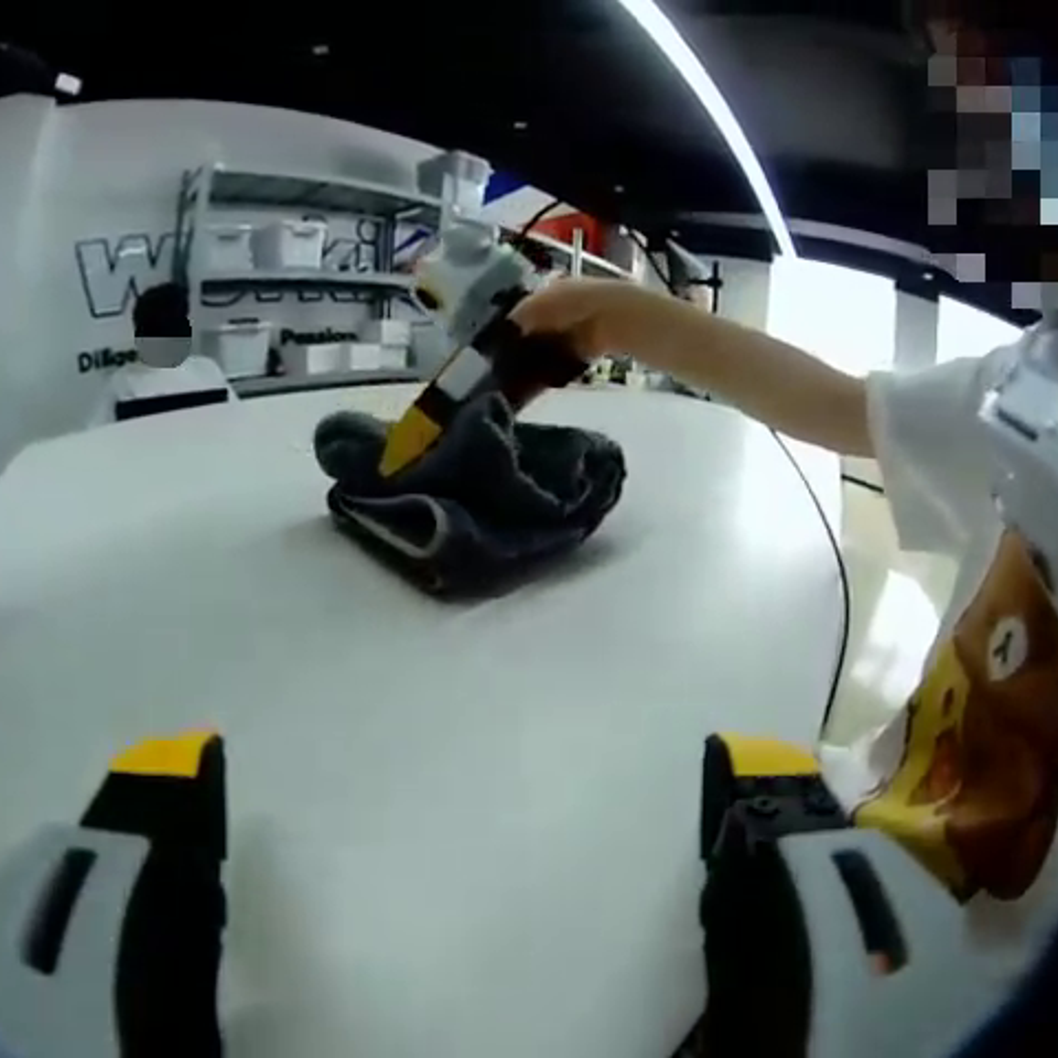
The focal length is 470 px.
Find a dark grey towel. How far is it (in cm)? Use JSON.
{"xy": [508, 494], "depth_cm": 27.2}
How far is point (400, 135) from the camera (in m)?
2.46
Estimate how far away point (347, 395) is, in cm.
107.9
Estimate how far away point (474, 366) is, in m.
0.29
